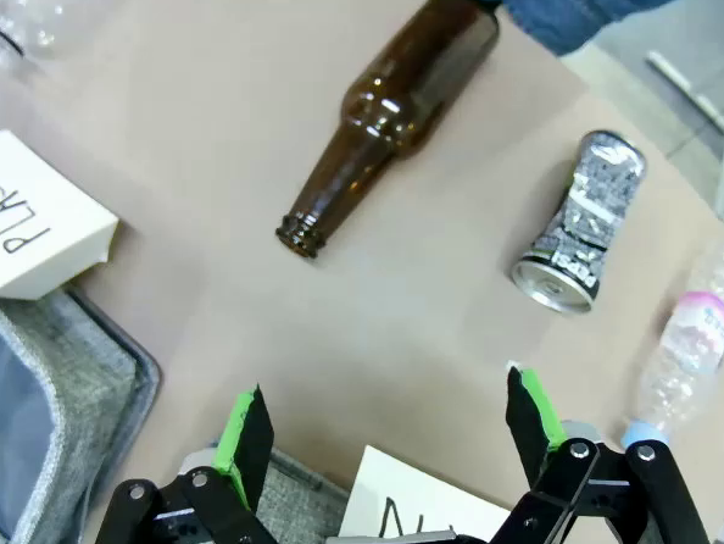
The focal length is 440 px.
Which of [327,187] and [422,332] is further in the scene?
[422,332]

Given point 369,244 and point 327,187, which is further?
point 369,244

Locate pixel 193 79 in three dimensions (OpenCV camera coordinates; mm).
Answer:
(-111, -127, 260)

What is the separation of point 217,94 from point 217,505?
0.250 meters

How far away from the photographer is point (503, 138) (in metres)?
0.277

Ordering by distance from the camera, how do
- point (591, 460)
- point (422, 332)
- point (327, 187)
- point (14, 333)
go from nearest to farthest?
point (591, 460) < point (14, 333) < point (327, 187) < point (422, 332)

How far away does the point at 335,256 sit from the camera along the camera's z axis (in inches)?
10.03

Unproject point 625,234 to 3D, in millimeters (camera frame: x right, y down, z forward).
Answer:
(189, -28, 280)

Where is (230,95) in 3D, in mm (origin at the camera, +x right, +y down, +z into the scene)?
(-84, -113, 261)

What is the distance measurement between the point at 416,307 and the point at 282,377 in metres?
0.087

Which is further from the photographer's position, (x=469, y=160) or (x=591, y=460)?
(x=469, y=160)

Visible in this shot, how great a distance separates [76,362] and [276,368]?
110 millimetres

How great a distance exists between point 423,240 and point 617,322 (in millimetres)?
149

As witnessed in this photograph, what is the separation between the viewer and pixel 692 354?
23.6cm

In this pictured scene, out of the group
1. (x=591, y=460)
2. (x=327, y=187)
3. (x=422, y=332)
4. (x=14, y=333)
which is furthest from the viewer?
(x=422, y=332)

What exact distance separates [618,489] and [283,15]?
0.320 m

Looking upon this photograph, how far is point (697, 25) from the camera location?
1051mm

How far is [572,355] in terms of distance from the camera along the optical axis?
263 mm

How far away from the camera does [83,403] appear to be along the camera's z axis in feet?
0.499

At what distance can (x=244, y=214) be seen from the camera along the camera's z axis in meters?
0.252

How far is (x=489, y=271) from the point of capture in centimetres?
26.4

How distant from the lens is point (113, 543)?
0.230 ft

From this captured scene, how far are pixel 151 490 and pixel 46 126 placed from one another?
0.919 ft
